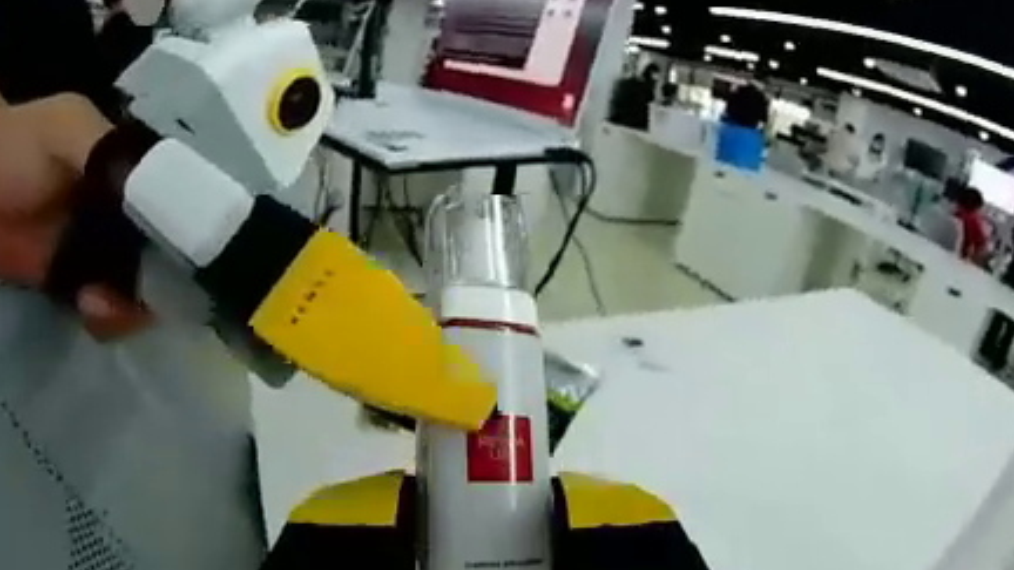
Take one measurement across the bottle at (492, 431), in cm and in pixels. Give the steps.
True size ≈ 2.9 cm
Endpoints: (418, 431), (548, 431)
Size in pixels = 548 - 418 = 130 px
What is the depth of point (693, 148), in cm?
304.4
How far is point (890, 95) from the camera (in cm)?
404.4
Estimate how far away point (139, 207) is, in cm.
9.5
